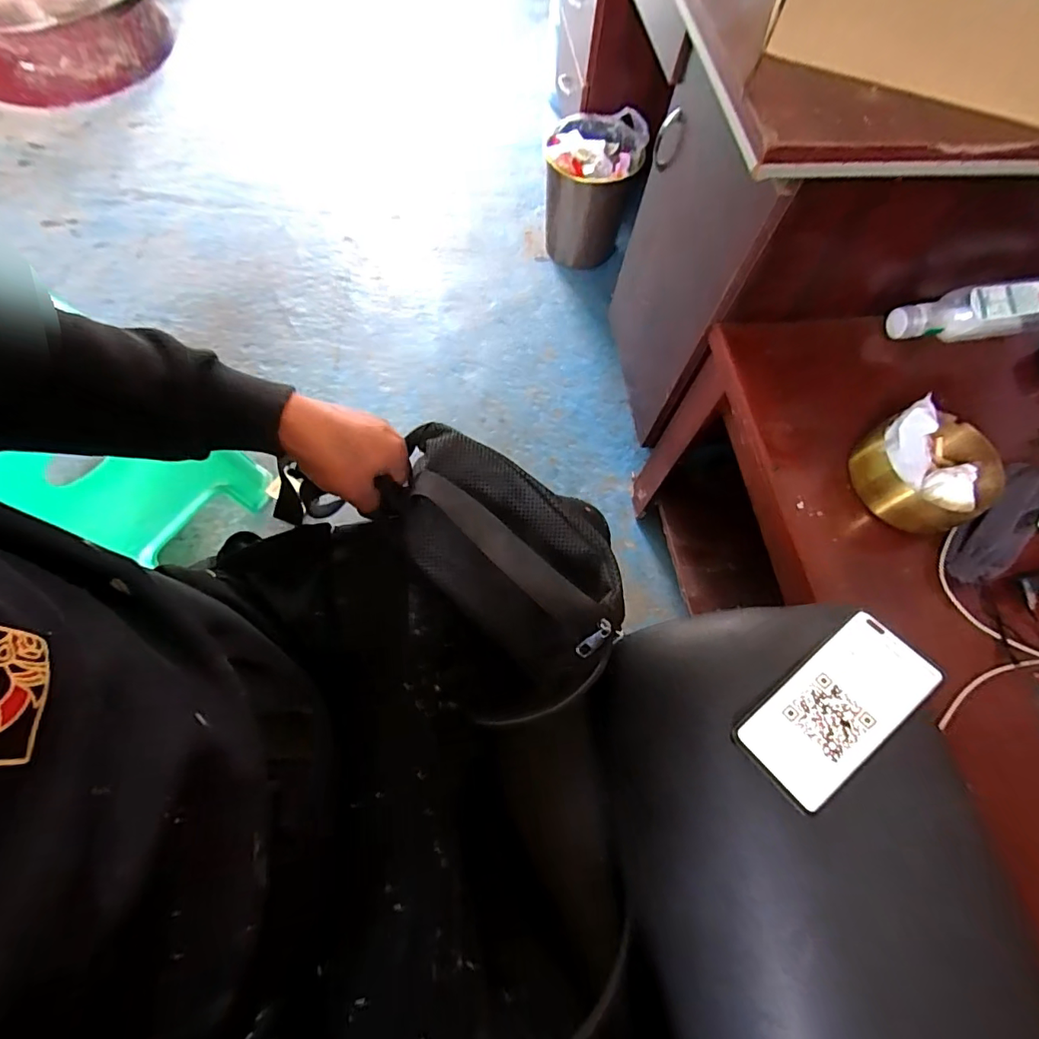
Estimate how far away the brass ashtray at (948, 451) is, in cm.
58.5
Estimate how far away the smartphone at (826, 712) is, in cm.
41.3
